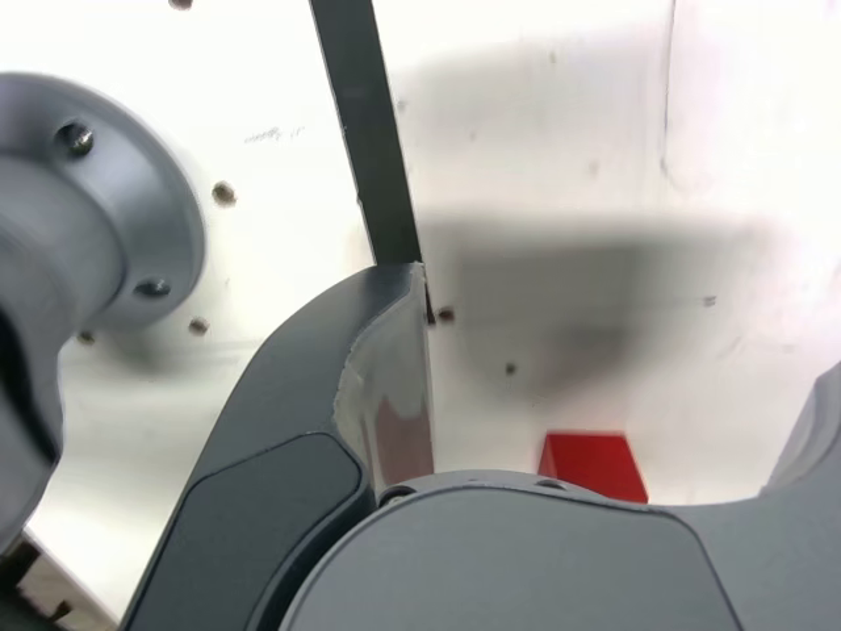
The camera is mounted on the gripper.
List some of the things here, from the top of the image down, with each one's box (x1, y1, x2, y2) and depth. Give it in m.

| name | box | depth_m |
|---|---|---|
| black strip | [310, 0, 422, 264] | 0.165 |
| red block | [539, 432, 648, 503] | 0.250 |

